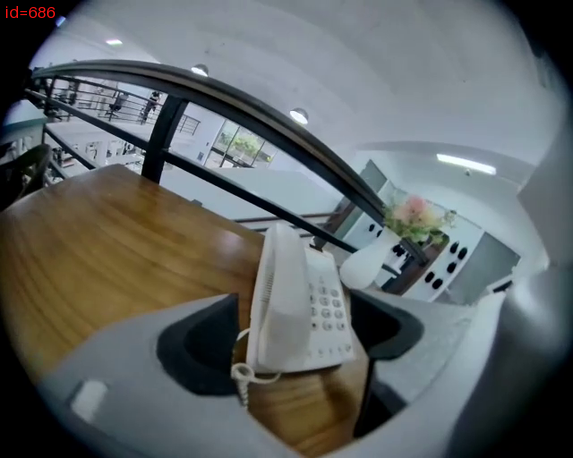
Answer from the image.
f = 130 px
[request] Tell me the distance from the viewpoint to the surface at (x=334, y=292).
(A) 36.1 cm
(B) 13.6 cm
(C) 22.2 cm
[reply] C
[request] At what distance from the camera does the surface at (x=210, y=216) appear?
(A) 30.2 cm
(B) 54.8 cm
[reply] A
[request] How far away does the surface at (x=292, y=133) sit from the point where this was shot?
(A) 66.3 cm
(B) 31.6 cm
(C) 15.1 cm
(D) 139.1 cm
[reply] B
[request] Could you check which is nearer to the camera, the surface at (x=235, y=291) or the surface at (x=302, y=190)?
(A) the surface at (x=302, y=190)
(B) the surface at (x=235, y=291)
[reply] B
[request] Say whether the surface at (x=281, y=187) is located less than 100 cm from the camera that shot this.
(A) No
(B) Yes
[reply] A
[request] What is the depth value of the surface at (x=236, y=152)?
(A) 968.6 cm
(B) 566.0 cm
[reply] B
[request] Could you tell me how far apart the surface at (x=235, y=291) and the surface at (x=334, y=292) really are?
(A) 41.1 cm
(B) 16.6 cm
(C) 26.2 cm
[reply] B
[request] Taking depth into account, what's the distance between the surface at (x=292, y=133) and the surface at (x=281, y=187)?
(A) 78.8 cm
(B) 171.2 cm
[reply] B
